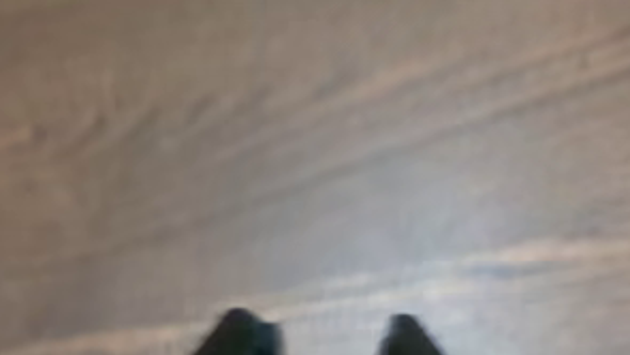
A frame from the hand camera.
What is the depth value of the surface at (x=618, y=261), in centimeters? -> approximately 36.1 centimeters
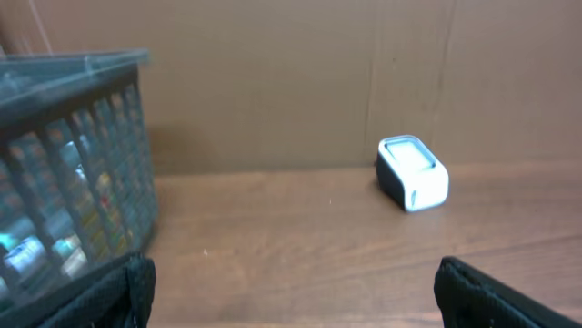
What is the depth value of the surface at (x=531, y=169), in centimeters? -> approximately 62.3 centimeters
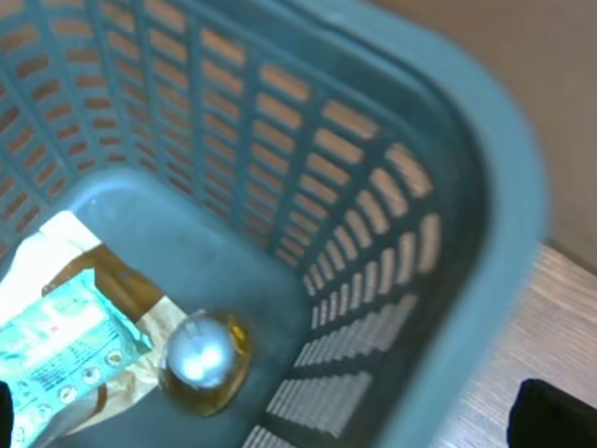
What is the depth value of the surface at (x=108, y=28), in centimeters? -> approximately 28.7 centimeters
